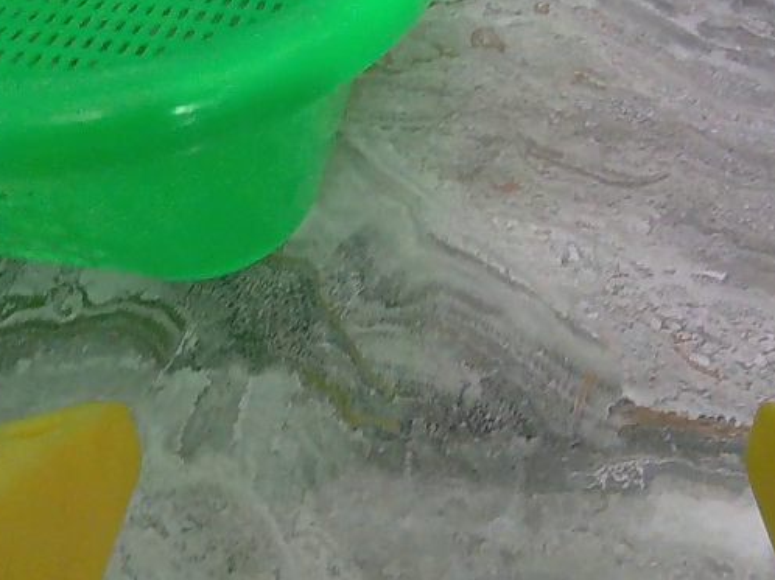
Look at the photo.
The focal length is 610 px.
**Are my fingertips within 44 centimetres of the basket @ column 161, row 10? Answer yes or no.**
Yes

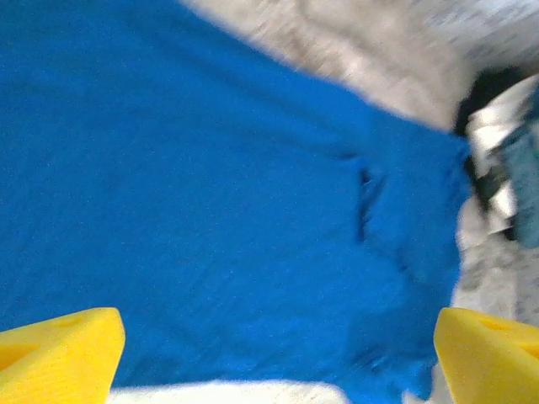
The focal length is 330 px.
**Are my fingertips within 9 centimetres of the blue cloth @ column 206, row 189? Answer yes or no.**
No

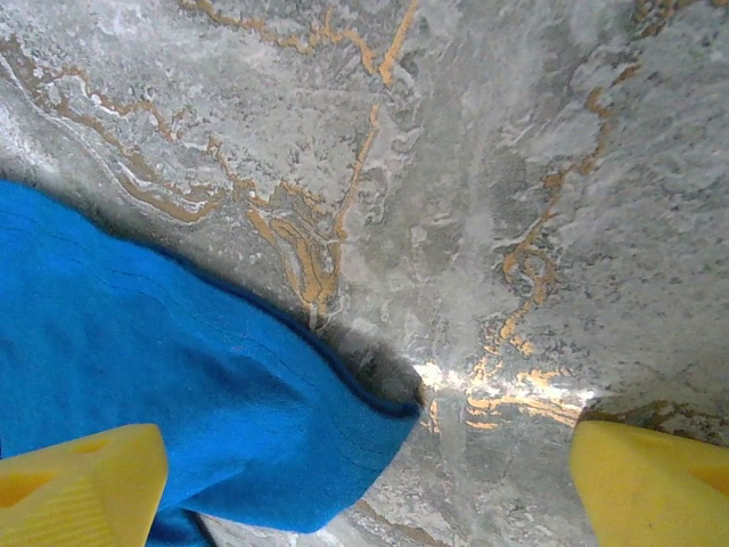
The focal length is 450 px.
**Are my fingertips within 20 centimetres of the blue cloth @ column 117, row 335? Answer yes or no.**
Yes

